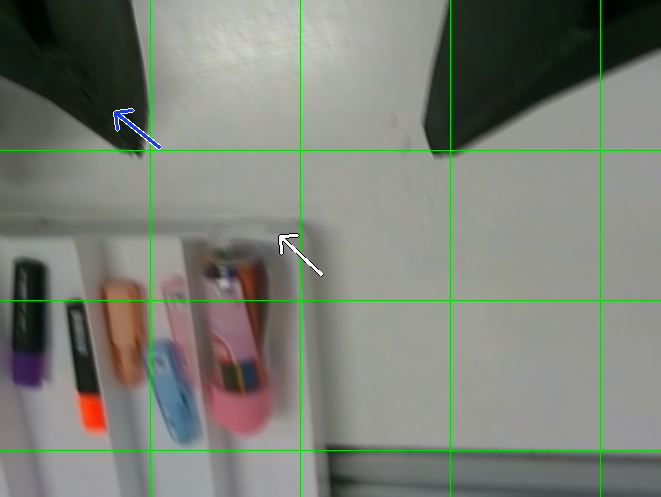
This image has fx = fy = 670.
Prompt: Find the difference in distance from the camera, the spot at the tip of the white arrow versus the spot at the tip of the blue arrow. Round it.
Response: 31 centimetres

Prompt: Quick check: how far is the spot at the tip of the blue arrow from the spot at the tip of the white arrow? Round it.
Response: 31 centimetres

